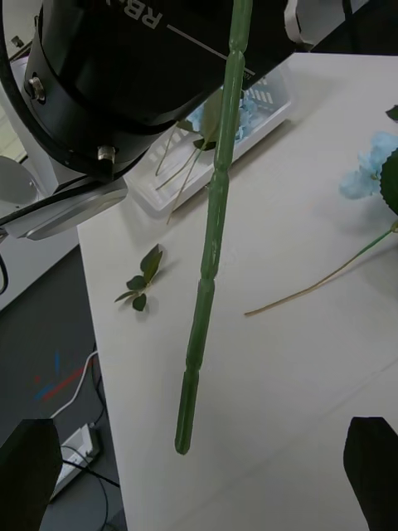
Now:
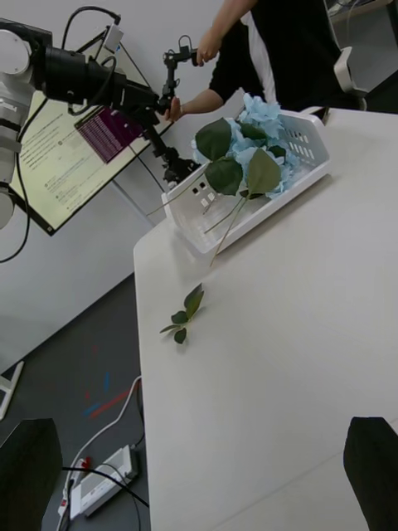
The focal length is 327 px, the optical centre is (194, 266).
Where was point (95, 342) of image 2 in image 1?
[41, 322]
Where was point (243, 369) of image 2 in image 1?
[214, 332]
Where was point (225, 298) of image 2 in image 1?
[186, 257]
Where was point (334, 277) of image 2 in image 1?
[306, 225]
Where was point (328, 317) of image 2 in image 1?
[304, 267]
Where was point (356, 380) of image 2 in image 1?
[342, 330]
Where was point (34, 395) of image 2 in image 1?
out of view
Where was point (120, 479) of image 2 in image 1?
[81, 459]
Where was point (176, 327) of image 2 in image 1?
[133, 293]
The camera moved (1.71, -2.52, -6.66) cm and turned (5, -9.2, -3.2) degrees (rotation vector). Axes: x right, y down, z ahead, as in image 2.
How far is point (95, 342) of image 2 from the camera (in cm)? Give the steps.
Same point in image 1: (41, 322)
Lens distortion: small
Without the rotation = (41, 322) rotated by (-5, 9.2, 3.2) degrees = (96, 341)
Shift in x = 96 - 95 = 1 px, too small to triangulate
Depth by eye ≈ 242.2 cm
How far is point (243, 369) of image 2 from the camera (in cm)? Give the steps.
Same point in image 1: (214, 332)
Lens distortion: small
Without the rotation = (214, 332) rotated by (-5, 9.2, 3.2) degrees = (264, 367)
Shift in x = 264 - 243 = 21 px
Pixels from centre = 264 - 194 = 70 px
Depth = (focal length × move right - pixels from centre × move ahead) / shift = (327 × 1.71 - 70 × (-6.66)) / 21 = (559.17 - (-466.2)) / 21 = 1025.37 / 21 = 48.8 cm
